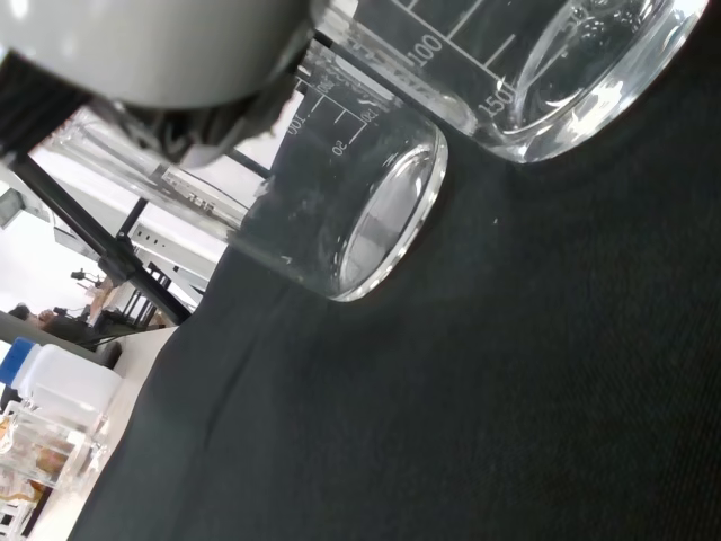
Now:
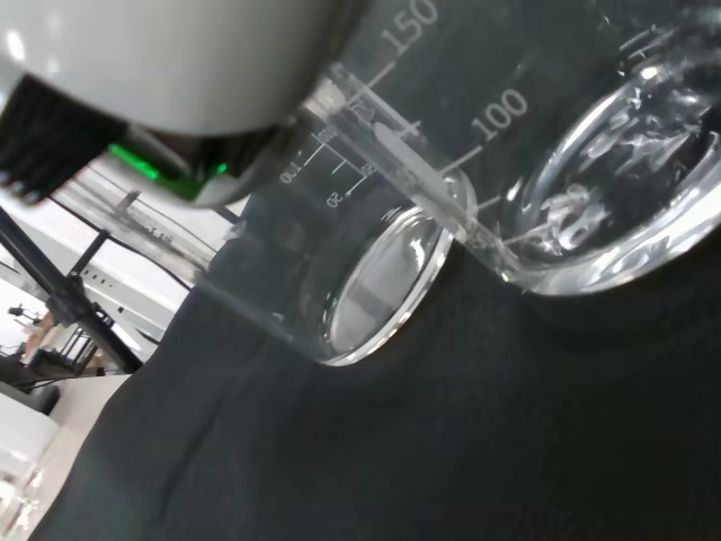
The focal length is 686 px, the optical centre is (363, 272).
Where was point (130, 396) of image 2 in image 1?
[178, 346]
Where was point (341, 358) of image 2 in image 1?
[351, 293]
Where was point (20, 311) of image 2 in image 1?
[82, 275]
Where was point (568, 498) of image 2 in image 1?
[514, 392]
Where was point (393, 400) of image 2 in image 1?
[390, 326]
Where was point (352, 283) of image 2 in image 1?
[360, 225]
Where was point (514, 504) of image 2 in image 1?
[475, 401]
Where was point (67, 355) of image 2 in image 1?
[129, 314]
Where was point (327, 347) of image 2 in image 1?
[336, 285]
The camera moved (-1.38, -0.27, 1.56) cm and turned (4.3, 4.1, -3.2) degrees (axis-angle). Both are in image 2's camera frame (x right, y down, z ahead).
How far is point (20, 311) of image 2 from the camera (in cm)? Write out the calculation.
Match in image 1: (82, 275)
Lens distortion: small
With the camera's turn undone = (82, 275) rotated by (-4.3, -4.1, 3.2) degrees = (21, 310)
Shift in x = 21 − 20 = 1 px, too small to triangulate
Depth ≈ 388.8 cm
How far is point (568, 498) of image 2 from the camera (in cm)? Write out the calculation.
Match in image 1: (514, 392)
Lens distortion: small
With the camera's turn undone = (514, 392) rotated by (-4.3, -4.1, 3.2) degrees = (457, 451)
Shift in x = 457 − 568 = -111 px
Pixels from centre = 457 − 363 = 94 px
Depth = (focal length × move right − pixels from centre × move ahead) ÷ shift = (686 × (-1.38) − 94 × 1.56) ÷ (-111) = (-946.68 − 146.64) ÷ (-111) = -1093.32 ÷ (-111) = 9.8 cm
